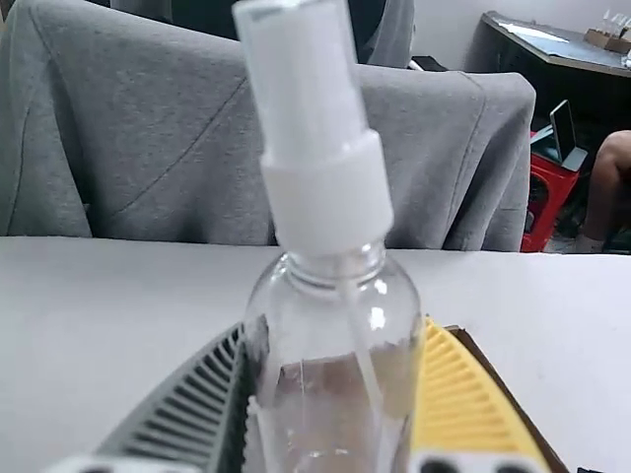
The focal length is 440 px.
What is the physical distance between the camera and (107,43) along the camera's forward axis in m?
0.328

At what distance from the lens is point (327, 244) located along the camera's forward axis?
8.5 centimetres

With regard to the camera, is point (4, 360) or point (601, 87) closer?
point (4, 360)

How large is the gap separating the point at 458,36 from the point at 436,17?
136mm

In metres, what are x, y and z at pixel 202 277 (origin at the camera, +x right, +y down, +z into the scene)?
(-0.104, 0.037, 0.406)

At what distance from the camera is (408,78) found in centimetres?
37.3

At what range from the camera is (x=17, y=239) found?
0.399 m

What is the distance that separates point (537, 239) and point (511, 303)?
4.302 ft

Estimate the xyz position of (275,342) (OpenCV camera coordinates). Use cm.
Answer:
(-0.9, 2.4, 10.1)

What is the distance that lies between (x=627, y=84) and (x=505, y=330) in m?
1.777

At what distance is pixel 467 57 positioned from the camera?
194.3cm

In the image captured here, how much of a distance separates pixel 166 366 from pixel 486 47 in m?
2.016

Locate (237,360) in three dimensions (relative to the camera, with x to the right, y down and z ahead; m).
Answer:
(-0.019, 0.029, 0.104)

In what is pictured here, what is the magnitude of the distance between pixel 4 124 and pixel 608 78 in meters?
1.975

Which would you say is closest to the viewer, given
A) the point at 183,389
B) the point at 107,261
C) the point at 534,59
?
the point at 183,389

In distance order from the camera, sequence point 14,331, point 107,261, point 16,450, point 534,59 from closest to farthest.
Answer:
point 16,450, point 14,331, point 107,261, point 534,59

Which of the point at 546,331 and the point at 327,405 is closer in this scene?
the point at 327,405

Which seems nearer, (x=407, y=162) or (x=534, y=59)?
(x=407, y=162)

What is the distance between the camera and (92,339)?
33.8 cm

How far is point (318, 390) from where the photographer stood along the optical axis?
0.099 meters

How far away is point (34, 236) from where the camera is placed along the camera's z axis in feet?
1.328

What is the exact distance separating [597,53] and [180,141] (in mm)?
1871

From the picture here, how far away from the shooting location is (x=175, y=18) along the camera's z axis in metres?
0.651
